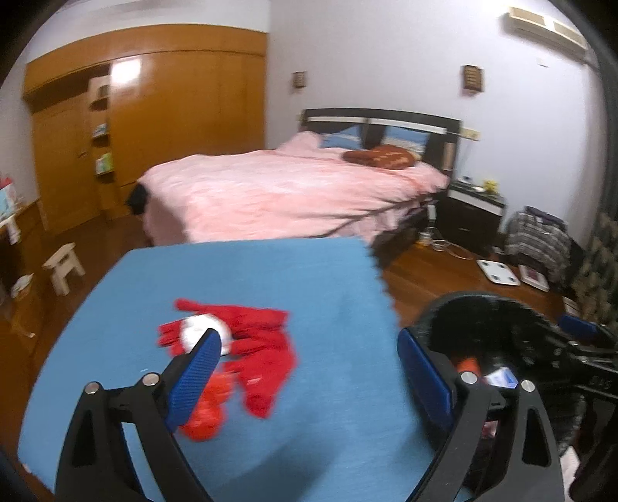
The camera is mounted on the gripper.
<question>Range to pixel (404,272) (cm)? Round it. Tell me briefly.</question>
<answer>Maybe 132 cm.</answer>
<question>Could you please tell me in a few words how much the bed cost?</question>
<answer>Can't tell from the photo</answer>
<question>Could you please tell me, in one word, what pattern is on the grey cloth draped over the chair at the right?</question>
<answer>Plaid</answer>
<question>camera-to-pixel (413,272) minus camera-to-point at (205,421) (cm)? Round it. Answer in a sentence.</question>
<answer>It's 116 cm deeper.</answer>
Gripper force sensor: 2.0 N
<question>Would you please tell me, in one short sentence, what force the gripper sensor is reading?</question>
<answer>The gripper force sensor reads 2.0 N.</answer>
<question>Which is farther away in this picture, pixel (465,311) or the blue desk at (240,270)? Tell me briefly.</question>
<answer>The blue desk at (240,270), by depth.</answer>
<question>What's the distance between pixel (324,360) and the blue desk at (240,270) (cm)? Round it. Tell me briefly.</question>
<answer>About 24 cm, straight-line.</answer>
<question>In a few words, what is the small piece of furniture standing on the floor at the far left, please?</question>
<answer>A small white stool</answer>
